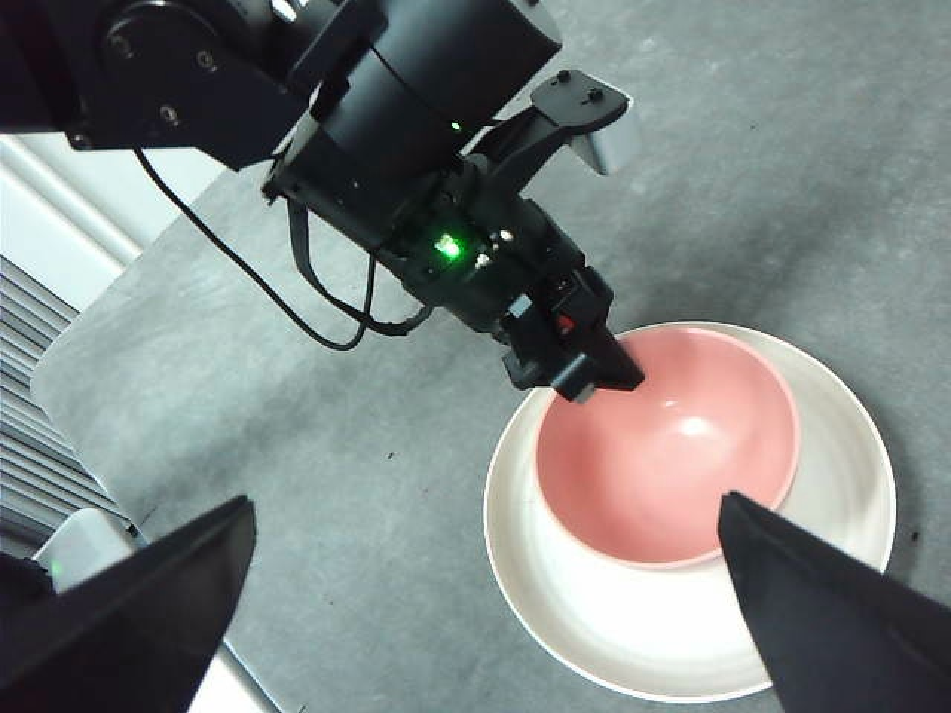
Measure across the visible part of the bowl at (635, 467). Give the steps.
Real size ≈ 12.1 cm
Edges: (574, 537), (764, 360)
Size in the image = sqrt((764 - 574)^2 + (537 - 360)^2) = 260 px
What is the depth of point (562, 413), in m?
0.355
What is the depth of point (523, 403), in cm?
40.5
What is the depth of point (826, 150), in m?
0.454
